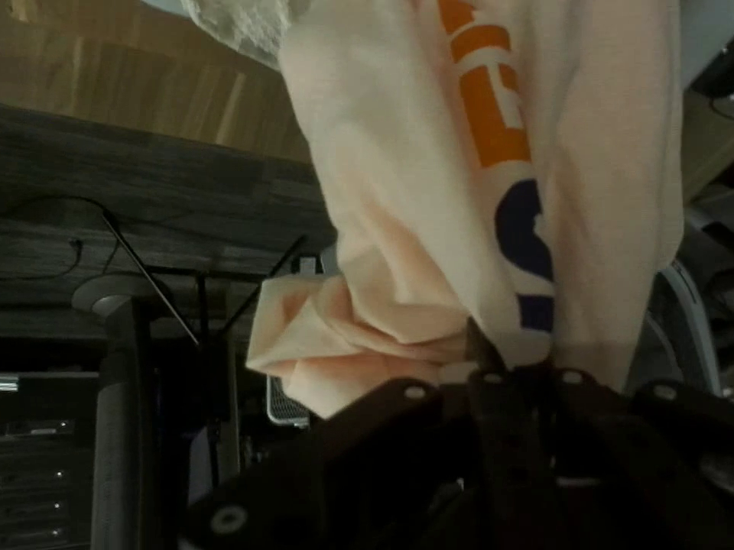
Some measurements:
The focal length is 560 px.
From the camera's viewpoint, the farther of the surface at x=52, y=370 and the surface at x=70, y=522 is the surface at x=52, y=370.
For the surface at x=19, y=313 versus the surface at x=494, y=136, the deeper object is the surface at x=19, y=313.
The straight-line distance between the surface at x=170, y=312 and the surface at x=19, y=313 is 0.6 metres.
